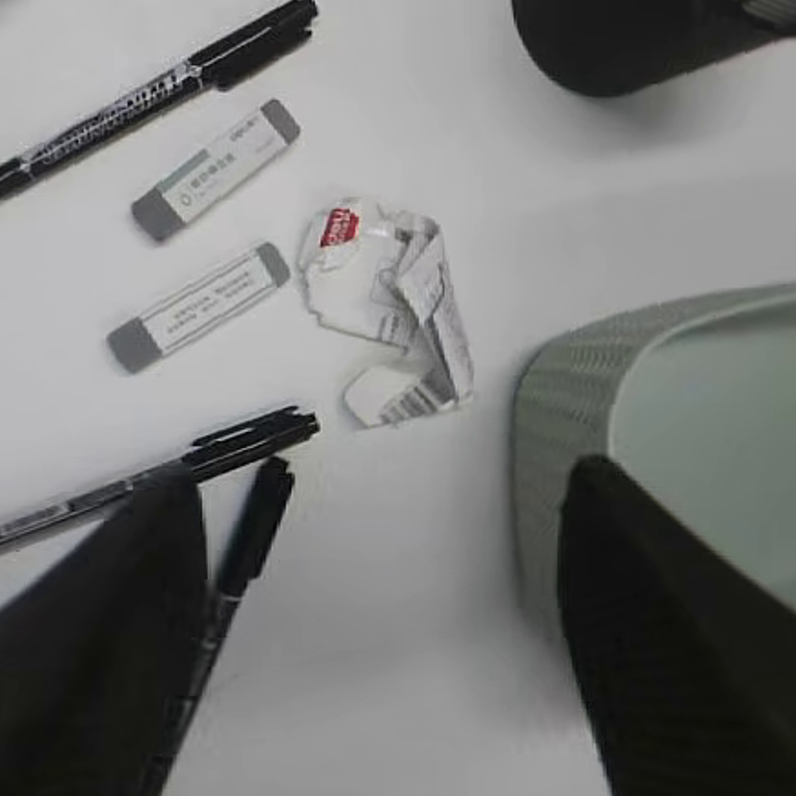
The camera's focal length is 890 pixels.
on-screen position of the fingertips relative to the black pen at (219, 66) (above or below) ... below
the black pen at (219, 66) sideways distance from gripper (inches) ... 2.1 left
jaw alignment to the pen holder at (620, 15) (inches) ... 3.2 right, then 1.9 up
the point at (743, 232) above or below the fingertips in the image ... above
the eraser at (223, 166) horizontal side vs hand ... left
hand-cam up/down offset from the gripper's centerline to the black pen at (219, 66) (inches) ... 1.3 up
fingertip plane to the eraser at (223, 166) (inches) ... 7.9
